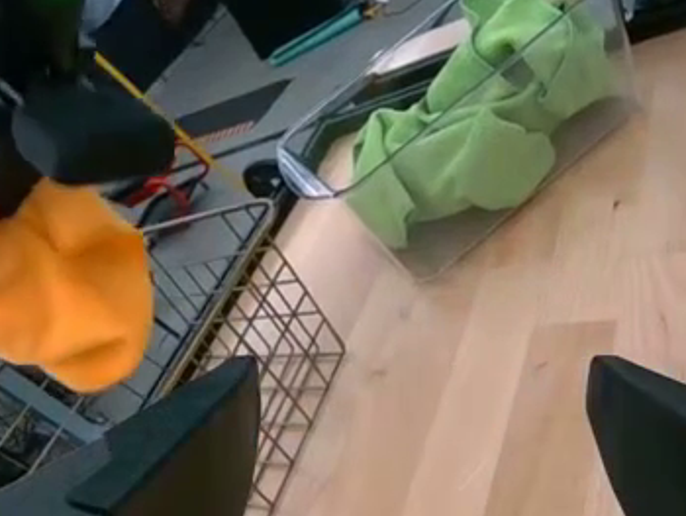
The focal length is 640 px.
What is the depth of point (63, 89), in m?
0.288
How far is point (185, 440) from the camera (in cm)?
7.5
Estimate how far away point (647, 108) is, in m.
0.452
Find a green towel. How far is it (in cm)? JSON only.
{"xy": [451, 154], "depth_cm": 41.9}
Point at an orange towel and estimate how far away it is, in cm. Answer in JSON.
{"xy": [34, 279], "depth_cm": 34.8}
